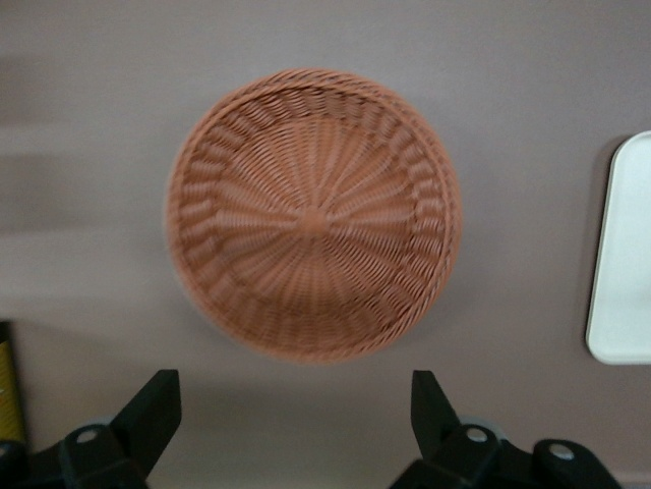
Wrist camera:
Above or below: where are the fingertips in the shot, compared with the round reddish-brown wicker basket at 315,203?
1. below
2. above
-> 1
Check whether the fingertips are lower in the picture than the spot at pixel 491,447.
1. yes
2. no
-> 2
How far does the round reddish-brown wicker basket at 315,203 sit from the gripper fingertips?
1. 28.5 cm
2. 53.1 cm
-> 1
